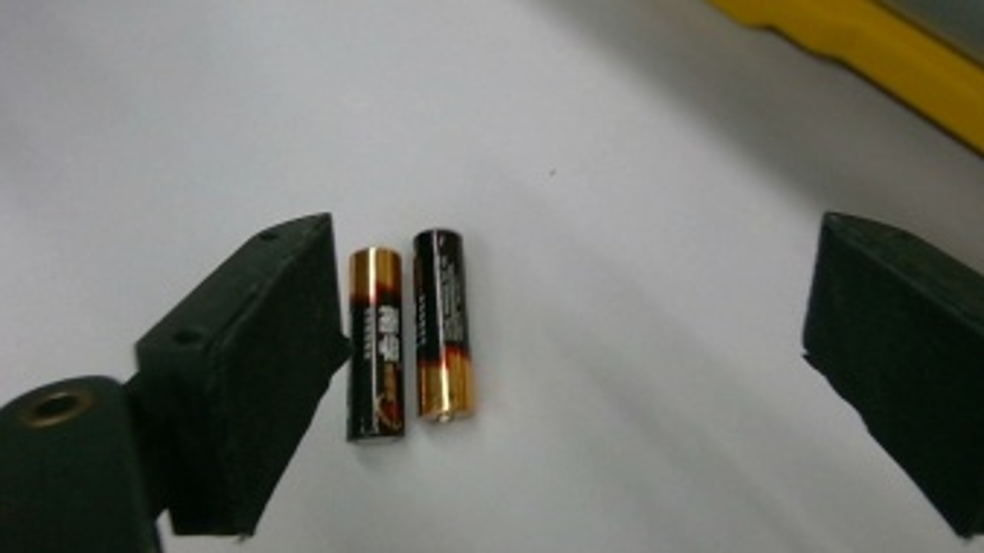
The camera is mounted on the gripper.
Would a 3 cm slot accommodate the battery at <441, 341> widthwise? Yes.
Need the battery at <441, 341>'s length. 4.8 cm.
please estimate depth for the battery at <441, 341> 15.5 cm.
